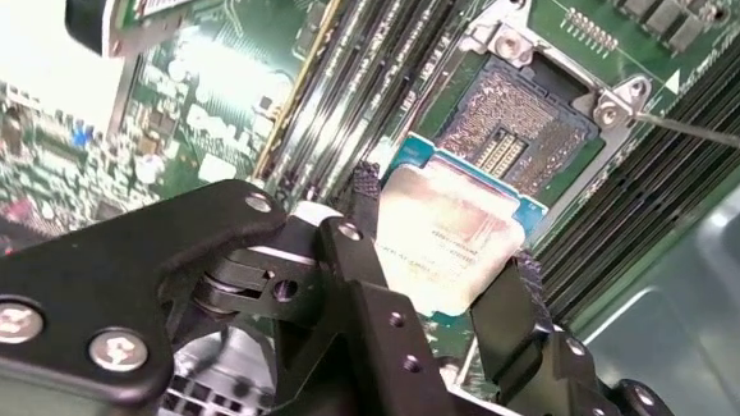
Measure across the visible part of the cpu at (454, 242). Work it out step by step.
Real size ≈ 4.2 cm
Edge pixels: (380, 200), (501, 269)
Apparent size = √((501 - 380)² + (269 - 200)²) = 139 px
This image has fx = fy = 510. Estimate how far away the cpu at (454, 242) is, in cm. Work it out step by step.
Distance = focal length × real size / apparent size = 510 × 4.2 / 139 = 15.4 cm
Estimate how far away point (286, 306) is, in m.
0.11
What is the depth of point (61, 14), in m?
0.17
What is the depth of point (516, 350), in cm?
13.8
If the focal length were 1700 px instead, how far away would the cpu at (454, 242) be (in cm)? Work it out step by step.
Distance = focal length × real size / apparent size = 1700 × 4.2 / 139 = 51.4 cm
